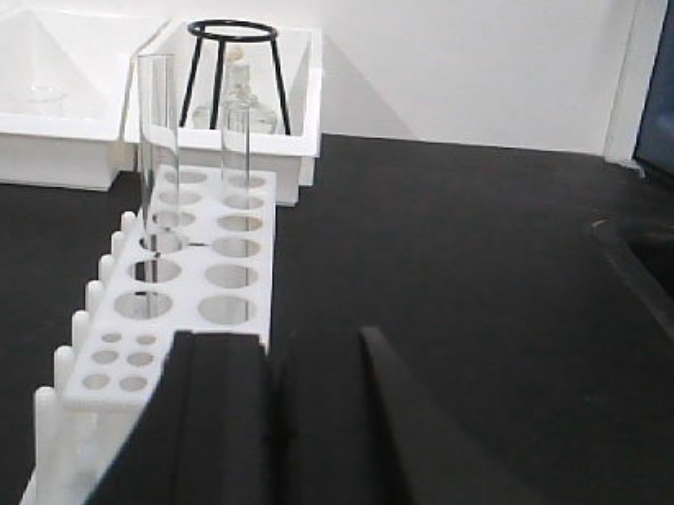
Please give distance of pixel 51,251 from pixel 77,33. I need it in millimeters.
Best guess: 337 millimeters.
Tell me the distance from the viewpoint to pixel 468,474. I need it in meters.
The camera is 0.082 meters from pixel 468,474.
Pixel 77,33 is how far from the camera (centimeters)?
About 80.2 centimeters from the camera.
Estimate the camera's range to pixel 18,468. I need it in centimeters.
Roughly 37.1 centimeters.
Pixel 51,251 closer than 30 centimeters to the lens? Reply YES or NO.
NO
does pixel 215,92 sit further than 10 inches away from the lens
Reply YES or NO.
YES
